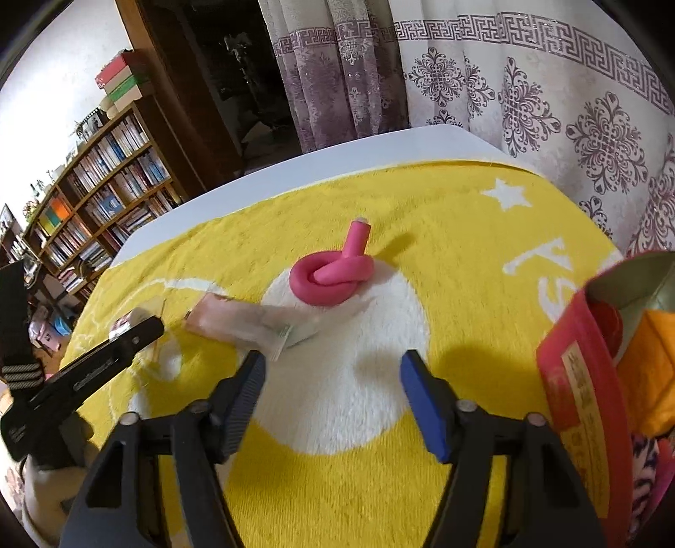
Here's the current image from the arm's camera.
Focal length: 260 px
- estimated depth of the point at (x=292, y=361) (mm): 165
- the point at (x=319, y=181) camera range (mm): 328
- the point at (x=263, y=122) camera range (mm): 2479
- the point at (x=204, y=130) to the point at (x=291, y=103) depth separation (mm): 746
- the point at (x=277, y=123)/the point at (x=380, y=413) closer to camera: point at (x=380, y=413)
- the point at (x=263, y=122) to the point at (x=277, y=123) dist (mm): 527
